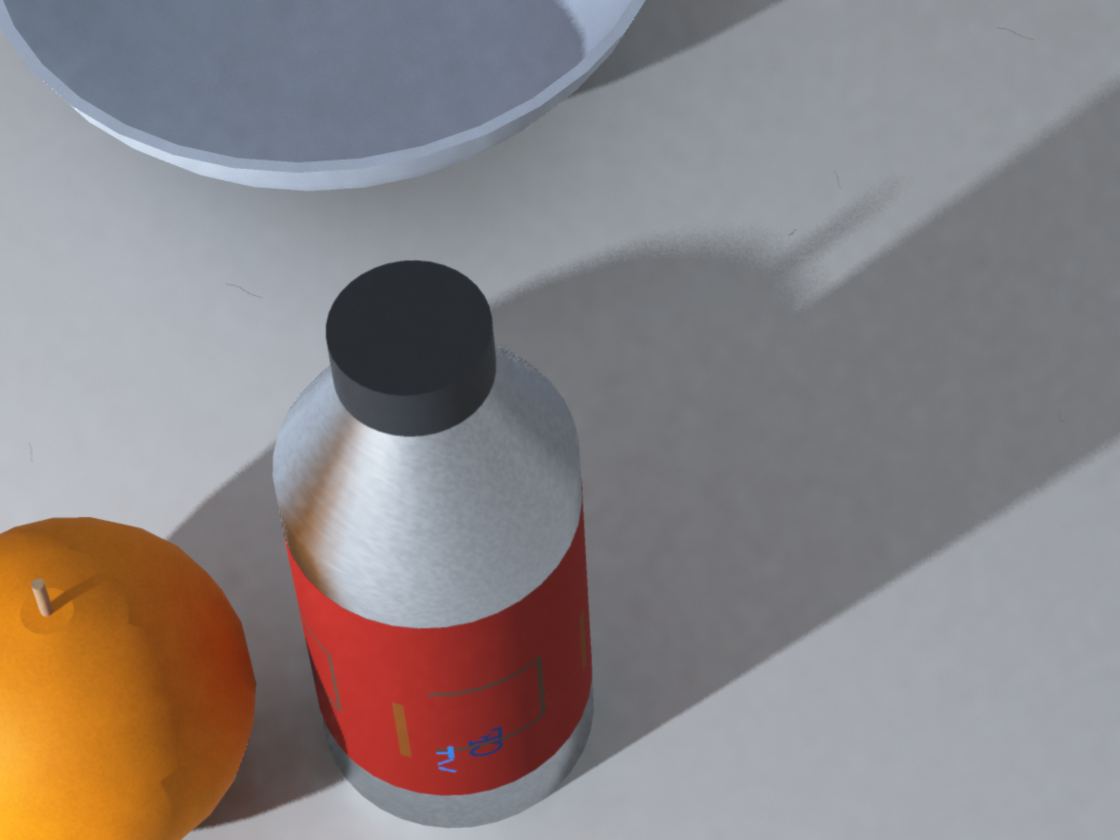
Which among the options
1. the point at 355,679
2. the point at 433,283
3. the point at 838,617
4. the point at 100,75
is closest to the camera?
the point at 433,283

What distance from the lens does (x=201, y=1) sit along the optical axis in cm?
78.1

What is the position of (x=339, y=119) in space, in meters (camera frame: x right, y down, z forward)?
(-0.054, -0.074, 0.758)

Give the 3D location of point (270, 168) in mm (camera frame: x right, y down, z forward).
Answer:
(-65, -57, 697)

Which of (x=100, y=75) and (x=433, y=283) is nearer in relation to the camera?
(x=433, y=283)

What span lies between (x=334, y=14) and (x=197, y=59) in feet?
0.120

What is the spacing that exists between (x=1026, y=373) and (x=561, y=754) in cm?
14.9

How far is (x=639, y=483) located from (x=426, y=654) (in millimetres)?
120

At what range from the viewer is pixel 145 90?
75.6 centimetres

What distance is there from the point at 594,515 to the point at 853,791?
0.292ft

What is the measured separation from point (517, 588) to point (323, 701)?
0.075 m

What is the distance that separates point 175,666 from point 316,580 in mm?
41

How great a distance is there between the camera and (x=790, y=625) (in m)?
0.677

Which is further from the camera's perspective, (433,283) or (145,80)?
(145,80)

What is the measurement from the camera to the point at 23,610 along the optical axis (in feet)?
1.991

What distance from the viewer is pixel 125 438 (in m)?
0.712

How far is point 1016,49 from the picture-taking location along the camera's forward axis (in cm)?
76.8

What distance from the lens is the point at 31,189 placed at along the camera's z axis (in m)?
0.754

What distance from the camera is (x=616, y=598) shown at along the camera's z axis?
683mm

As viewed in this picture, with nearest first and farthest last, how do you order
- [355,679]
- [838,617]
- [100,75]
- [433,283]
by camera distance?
[433,283] < [355,679] < [838,617] < [100,75]

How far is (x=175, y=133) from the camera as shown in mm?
744

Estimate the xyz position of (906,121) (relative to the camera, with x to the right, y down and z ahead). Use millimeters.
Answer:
(85, -73, 756)

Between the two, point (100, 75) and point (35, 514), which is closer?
point (35, 514)
